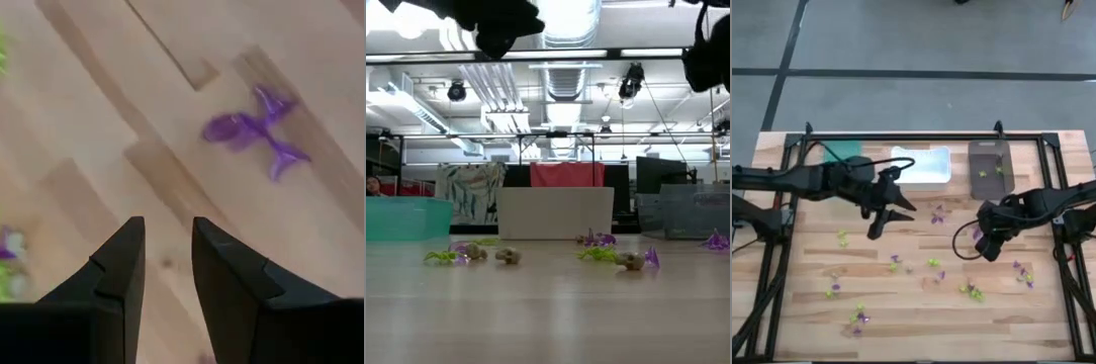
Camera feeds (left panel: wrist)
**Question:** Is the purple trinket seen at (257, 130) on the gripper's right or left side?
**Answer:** Right

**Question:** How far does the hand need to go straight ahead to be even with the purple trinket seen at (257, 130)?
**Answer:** Approximately 9.0 centimeters

